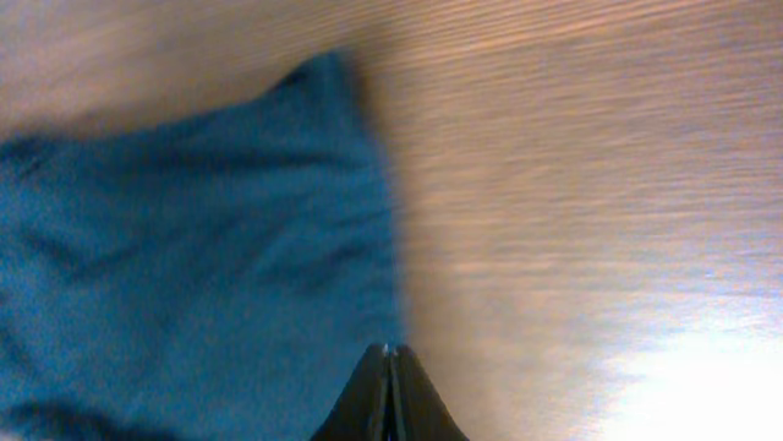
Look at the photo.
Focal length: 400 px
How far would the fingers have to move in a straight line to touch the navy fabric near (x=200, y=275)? Around 19.2 cm to the navy fabric near (x=200, y=275).
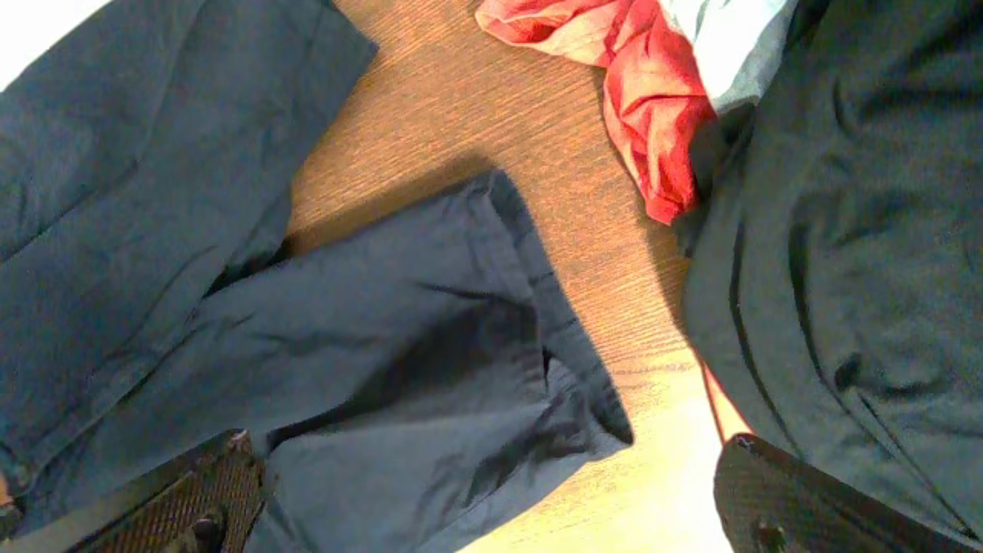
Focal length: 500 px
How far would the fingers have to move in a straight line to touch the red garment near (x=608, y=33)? Around 29.3 cm to the red garment near (x=608, y=33).
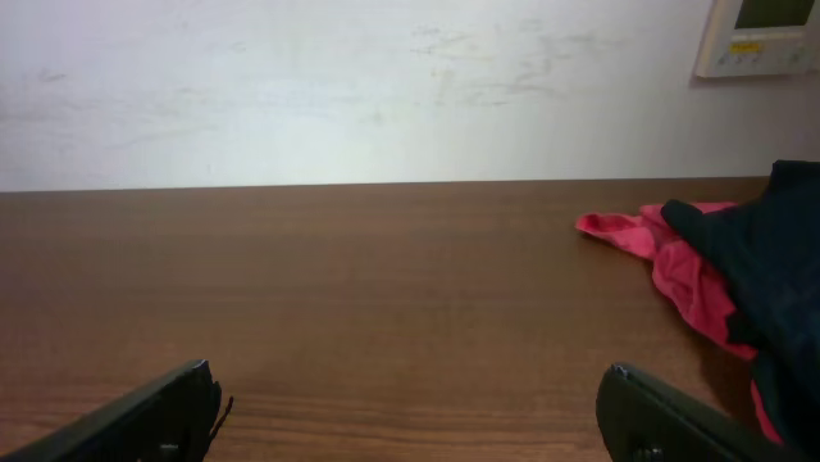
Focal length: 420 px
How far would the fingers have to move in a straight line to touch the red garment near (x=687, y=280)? Around 35.9 cm to the red garment near (x=687, y=280).
